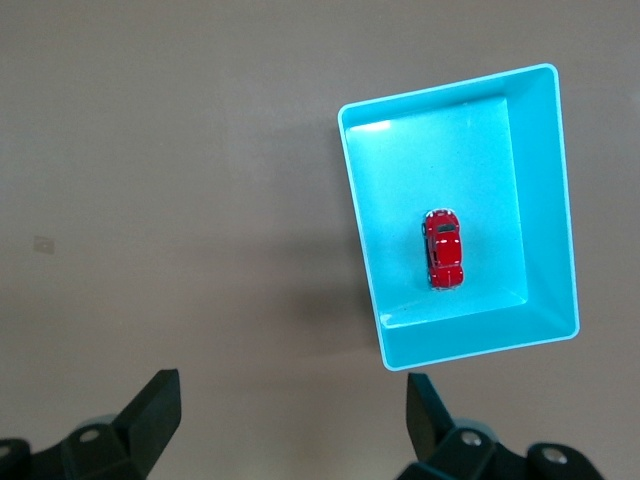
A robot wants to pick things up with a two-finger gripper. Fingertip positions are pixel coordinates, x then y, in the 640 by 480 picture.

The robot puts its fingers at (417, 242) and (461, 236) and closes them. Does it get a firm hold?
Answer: Yes

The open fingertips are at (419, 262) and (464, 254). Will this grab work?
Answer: Yes

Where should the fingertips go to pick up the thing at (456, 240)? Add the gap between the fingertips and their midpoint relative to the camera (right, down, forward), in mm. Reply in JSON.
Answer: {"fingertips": [[413, 257], [469, 247]], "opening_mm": 79, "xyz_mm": [167, 15, 542]}

